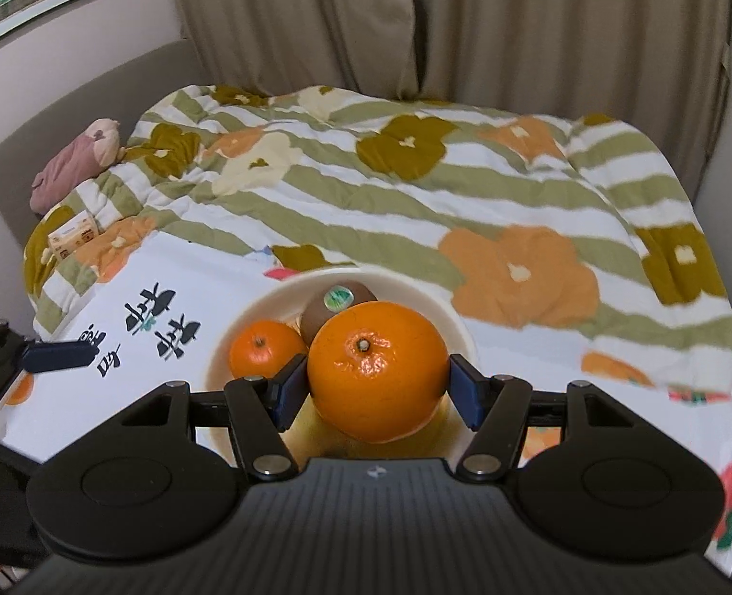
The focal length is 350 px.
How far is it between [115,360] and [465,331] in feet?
1.091

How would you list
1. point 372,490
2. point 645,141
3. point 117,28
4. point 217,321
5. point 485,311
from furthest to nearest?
point 117,28 → point 645,141 → point 485,311 → point 217,321 → point 372,490

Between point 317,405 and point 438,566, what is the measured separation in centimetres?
9.3

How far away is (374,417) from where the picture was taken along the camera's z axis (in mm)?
114

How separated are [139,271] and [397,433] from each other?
0.403 meters

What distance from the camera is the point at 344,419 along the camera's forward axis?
0.118 m

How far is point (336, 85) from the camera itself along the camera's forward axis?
44.61 inches

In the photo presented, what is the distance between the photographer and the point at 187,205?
2.724 ft

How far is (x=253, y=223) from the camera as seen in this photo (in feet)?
2.398

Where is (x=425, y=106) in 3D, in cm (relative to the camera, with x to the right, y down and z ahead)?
(18.4, -58.9, 98.2)

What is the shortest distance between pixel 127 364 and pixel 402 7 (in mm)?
1025

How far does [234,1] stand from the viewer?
39.19 inches

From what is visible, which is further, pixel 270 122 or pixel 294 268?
pixel 270 122

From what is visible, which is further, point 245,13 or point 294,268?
point 245,13

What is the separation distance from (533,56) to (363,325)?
1140mm

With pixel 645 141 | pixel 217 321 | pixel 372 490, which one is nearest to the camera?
pixel 372 490

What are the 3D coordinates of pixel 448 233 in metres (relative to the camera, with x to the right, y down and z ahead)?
(0.144, -0.112, 0.610)

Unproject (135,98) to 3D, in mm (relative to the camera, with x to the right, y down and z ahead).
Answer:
(-903, -749, 1006)

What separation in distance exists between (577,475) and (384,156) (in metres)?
0.839

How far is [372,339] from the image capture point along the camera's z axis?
0.119 metres

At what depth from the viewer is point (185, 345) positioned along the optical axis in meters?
0.302

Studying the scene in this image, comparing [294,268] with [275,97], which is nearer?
[294,268]

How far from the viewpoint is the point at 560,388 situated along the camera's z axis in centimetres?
23.6
